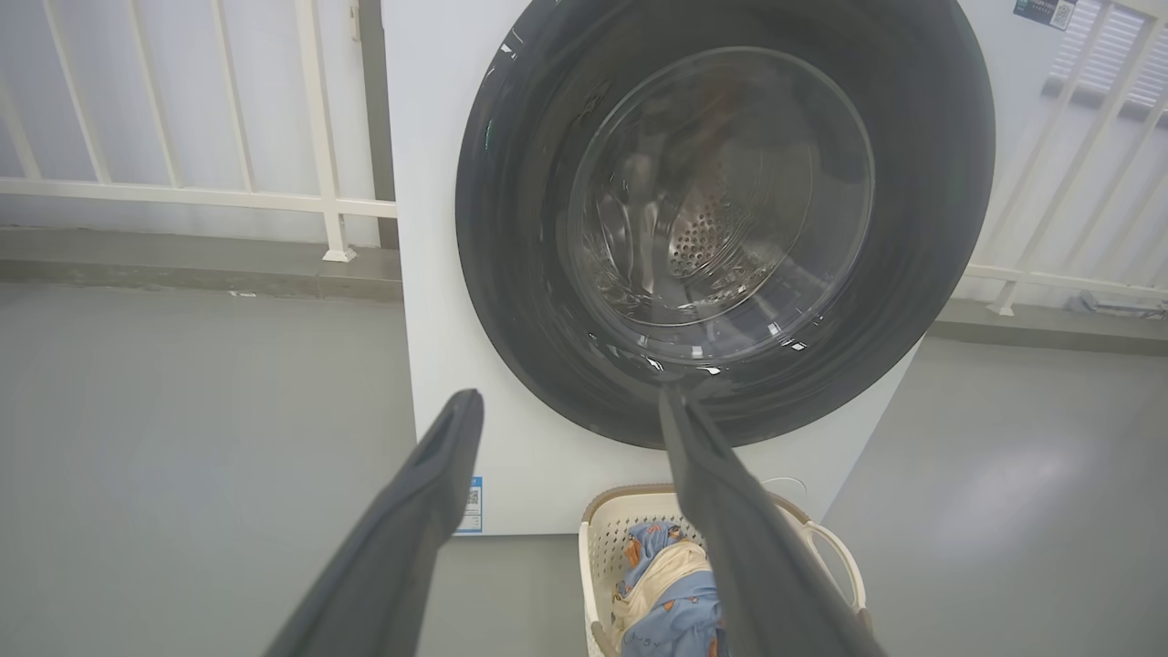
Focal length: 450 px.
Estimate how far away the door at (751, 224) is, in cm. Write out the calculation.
True size: about 48.0 cm
Edges: (456, 224), (981, 224)
Size in the image = 981 - 456 = 525 px
Distance = focal length * true size / size in the image = 450 * 48.0 / 525 = 41.1 cm
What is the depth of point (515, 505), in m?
0.591
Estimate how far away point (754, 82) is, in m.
0.377
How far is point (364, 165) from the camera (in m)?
1.265
